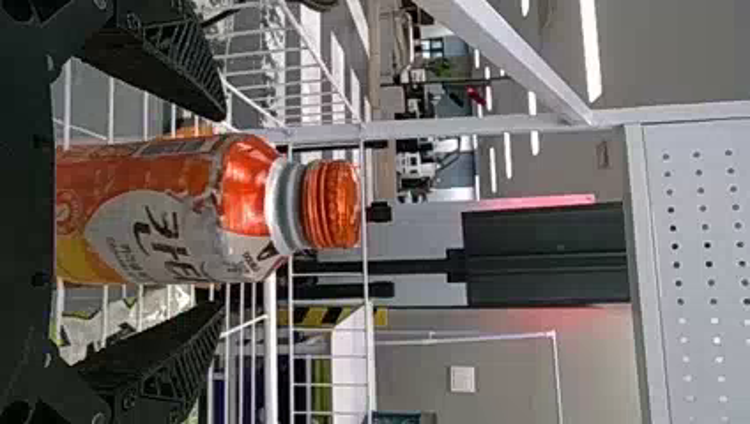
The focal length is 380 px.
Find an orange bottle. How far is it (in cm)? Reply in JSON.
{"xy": [183, 211], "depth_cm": 14.3}
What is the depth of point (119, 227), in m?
0.147
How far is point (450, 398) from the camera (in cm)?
189.8
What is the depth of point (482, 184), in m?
7.973
